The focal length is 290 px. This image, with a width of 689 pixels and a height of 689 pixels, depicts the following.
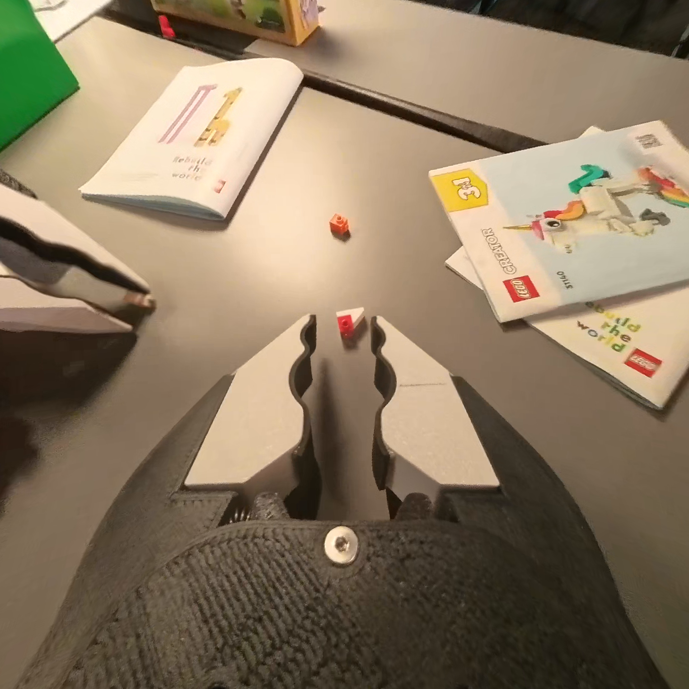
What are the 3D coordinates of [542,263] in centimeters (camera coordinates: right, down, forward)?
(11.7, -4.8, 17.1)

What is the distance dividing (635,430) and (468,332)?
88 millimetres

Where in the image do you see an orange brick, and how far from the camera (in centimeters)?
[339,225], 18.8 centimeters

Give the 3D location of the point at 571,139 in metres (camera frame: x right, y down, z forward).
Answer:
(0.169, -0.152, 0.215)

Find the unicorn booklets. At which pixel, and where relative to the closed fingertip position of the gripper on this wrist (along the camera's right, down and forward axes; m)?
(581, 231), offset (0.146, -0.056, 0.025)

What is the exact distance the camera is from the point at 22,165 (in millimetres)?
243

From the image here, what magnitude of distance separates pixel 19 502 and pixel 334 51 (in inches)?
16.32

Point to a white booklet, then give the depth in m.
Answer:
(193, 137), 0.222 m

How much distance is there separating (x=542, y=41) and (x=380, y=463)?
402 millimetres

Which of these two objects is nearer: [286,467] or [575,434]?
[286,467]

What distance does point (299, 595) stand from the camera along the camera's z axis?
4.4 centimetres

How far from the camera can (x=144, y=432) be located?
15.3 cm

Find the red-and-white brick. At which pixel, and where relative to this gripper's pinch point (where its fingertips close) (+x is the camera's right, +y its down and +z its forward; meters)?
(348,320), offset (0.003, 0.000, 0.007)

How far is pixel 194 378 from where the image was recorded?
0.162 m

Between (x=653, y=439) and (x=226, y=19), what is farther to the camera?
(x=226, y=19)

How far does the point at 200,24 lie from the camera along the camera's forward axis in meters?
0.316

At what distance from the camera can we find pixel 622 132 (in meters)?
0.209

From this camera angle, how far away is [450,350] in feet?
0.524

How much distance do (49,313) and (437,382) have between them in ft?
0.607

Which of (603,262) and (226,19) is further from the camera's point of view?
(226,19)

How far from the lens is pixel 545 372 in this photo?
152 millimetres
